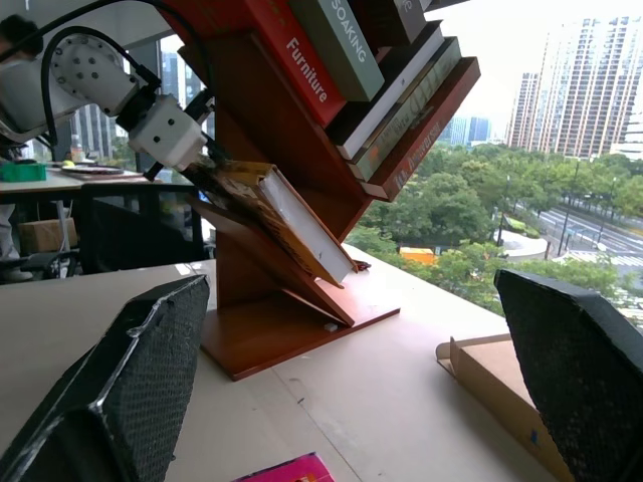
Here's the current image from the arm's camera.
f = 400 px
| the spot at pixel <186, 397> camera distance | 8.4 centimeters |
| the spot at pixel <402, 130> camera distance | 42.8 centimeters |
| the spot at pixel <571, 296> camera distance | 7.3 centimeters |
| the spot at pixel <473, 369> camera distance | 41.0 centimeters |
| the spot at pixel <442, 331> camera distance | 55.9 centimeters |
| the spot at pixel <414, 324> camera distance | 57.6 centimeters |
